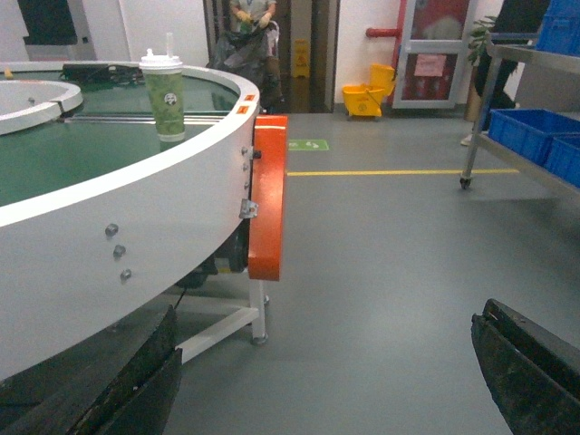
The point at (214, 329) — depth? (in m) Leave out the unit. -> 1.196
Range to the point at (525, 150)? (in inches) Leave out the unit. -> 76.1
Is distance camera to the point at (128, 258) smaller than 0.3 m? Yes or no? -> no
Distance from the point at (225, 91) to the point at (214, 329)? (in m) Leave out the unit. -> 0.853
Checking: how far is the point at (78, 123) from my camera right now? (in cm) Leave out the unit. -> 98.2
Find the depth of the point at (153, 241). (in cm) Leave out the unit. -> 63.7
